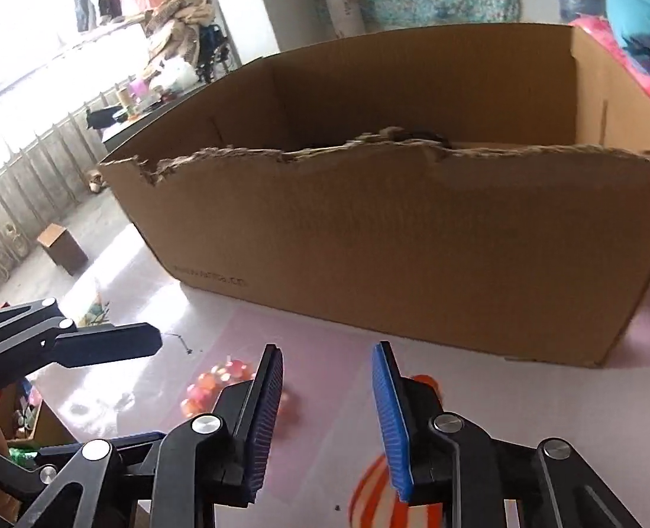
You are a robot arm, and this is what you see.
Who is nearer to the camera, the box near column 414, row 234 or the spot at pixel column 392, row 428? the spot at pixel column 392, row 428
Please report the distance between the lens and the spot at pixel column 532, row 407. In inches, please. 5.1in
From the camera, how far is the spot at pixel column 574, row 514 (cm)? 4.4cm
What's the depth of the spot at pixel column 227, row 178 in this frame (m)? 0.146m
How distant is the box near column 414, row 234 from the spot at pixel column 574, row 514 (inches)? 3.9in
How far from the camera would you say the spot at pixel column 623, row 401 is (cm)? 11.1cm
